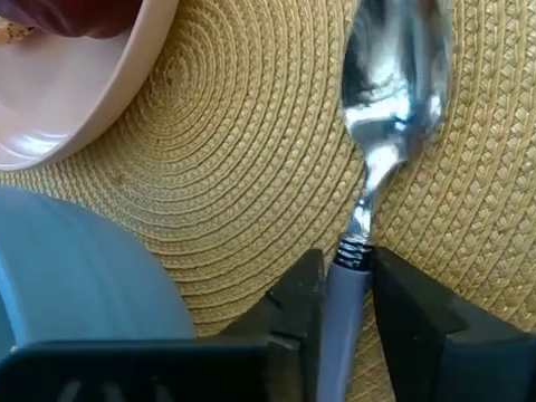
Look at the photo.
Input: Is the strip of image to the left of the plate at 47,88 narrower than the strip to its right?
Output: yes
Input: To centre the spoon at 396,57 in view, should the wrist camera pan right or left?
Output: right
